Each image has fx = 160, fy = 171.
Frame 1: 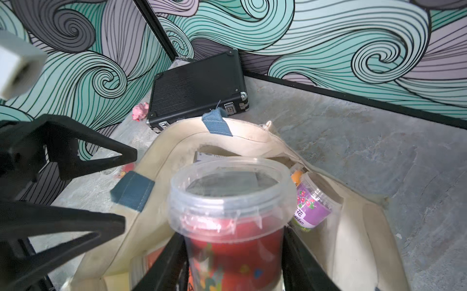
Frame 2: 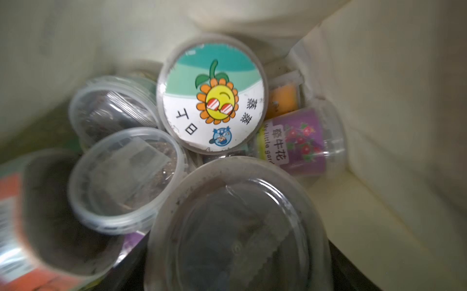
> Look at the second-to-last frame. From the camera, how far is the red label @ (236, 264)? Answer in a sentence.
The distance from the camera to the red label @ (236, 264) is 0.068 m.
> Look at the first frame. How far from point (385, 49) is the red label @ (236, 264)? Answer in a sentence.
The real-world distance between the red label @ (236, 264) and point (385, 49) is approximately 0.460 m.
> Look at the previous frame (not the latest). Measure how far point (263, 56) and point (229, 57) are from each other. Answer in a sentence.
A string stretched from point (263, 56) to point (229, 57) would measure 0.102 m.
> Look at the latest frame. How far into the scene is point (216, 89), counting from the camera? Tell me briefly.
The depth of point (216, 89) is 0.124 m.
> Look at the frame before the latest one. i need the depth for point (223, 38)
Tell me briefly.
Point (223, 38) is at a depth of 0.525 m.
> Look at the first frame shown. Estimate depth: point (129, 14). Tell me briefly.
The camera is separated from point (129, 14) by 0.545 m.
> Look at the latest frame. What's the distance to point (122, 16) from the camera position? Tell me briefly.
The camera's distance to point (122, 16) comes out to 0.112 m.
